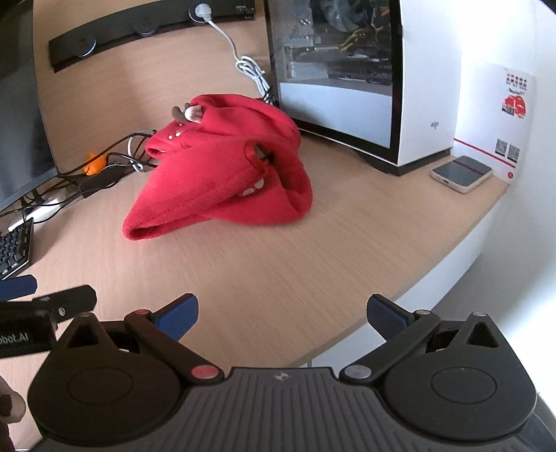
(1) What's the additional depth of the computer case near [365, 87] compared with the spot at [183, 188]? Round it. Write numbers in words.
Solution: eight centimetres
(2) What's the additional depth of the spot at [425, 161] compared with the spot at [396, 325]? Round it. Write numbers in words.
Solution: thirty centimetres
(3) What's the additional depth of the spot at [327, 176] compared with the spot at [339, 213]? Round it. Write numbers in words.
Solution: eight centimetres
